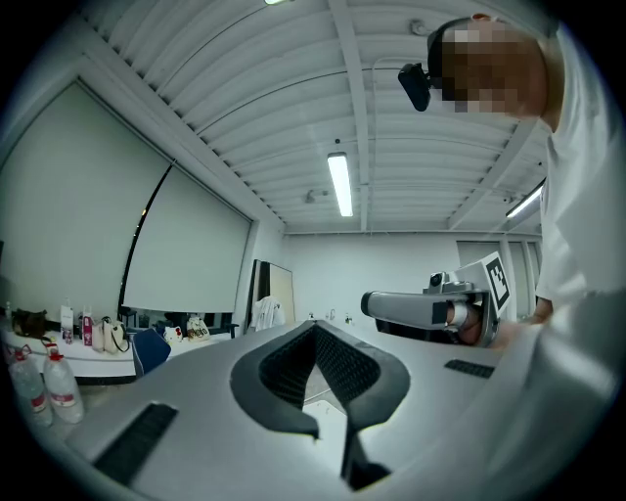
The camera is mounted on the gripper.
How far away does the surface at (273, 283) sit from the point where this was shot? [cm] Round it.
Close to 275 centimetres.
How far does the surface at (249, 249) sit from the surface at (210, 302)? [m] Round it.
It comes to 1.22 metres.
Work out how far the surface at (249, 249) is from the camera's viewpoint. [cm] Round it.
The depth is 278 centimetres.
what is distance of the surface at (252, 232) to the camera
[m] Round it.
It's 2.90 metres away.
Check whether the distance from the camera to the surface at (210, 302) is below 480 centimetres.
Yes
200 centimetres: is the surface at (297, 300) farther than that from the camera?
Yes
